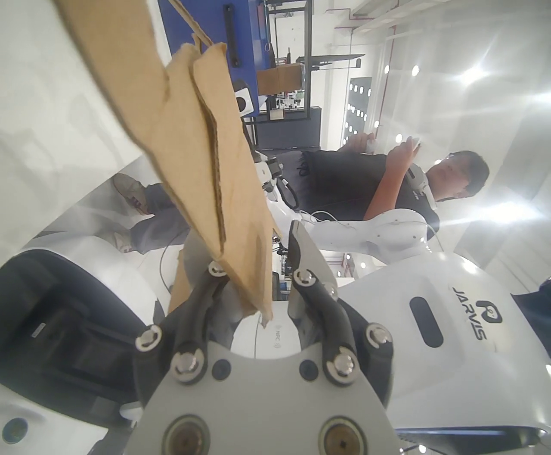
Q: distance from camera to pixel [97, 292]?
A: ~61.2 cm
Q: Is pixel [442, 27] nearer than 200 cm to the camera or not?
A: no
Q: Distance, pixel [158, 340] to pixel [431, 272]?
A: ~39.8 cm
